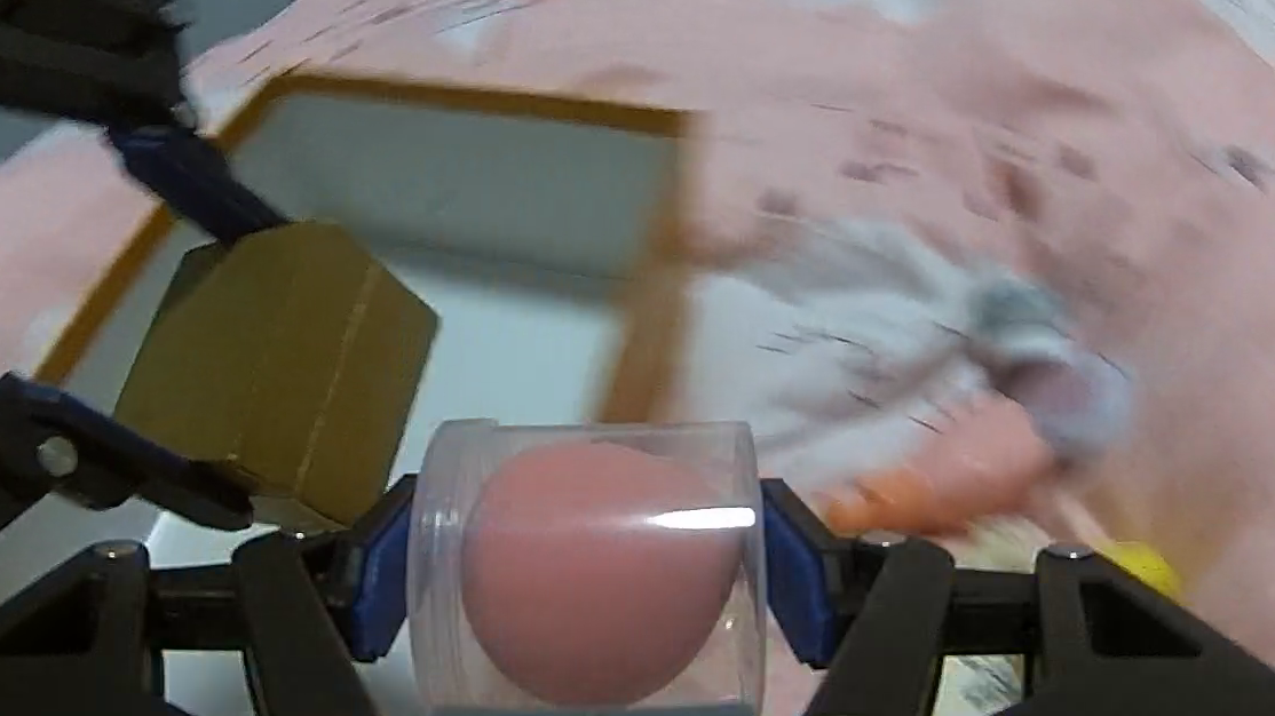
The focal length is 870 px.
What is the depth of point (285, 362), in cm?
17.7
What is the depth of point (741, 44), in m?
0.574
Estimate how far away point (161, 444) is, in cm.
17.2
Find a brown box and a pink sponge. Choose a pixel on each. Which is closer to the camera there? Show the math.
Brown box: pixel (280, 360), depth ≈ 17.7 cm
Pink sponge: pixel (599, 557), depth ≈ 11.7 cm
Comparison: 11.7 < 17.7
Closer: pink sponge
